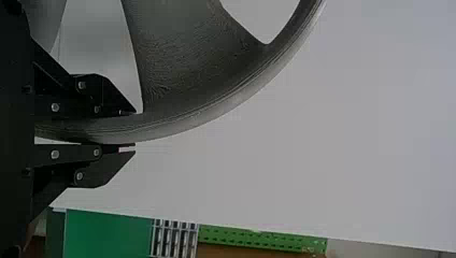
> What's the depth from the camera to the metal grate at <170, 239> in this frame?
1127 mm.
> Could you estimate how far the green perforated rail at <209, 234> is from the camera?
1311 mm.
